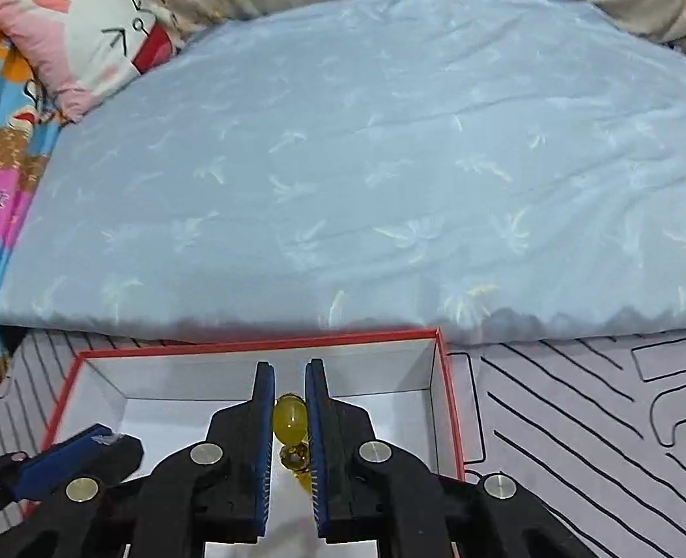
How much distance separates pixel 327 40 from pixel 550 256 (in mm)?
585

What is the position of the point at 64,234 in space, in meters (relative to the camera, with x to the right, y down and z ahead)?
(-0.297, -0.048, 0.359)

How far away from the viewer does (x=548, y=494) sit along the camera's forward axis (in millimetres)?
187

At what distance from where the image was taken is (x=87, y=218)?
1.216ft

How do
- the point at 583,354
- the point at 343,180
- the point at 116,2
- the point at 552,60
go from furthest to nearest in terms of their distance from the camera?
the point at 116,2, the point at 552,60, the point at 343,180, the point at 583,354

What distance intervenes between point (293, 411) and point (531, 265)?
20.7cm

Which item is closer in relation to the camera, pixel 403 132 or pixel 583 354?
pixel 583 354

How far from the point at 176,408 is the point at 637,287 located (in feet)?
1.122

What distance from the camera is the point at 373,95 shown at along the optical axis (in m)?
0.457

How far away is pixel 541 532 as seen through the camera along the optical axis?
5.6 cm

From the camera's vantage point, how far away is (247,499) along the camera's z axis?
6.9 centimetres

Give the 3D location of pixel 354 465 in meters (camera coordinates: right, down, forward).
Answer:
(0.003, 0.038, 0.077)

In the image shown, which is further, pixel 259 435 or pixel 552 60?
pixel 552 60

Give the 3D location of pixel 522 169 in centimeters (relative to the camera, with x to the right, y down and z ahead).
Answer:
(16.3, -9.6, 32.9)

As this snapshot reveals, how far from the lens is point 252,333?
0.260m

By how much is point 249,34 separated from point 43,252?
2.060 ft

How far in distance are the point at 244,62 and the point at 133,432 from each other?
615mm

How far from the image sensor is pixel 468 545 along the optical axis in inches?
2.60

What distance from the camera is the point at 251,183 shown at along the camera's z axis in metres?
0.361

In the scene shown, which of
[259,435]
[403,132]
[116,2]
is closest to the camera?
[259,435]

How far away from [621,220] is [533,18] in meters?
0.595

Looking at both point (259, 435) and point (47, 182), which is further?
point (47, 182)

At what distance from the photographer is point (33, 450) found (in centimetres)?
23.5
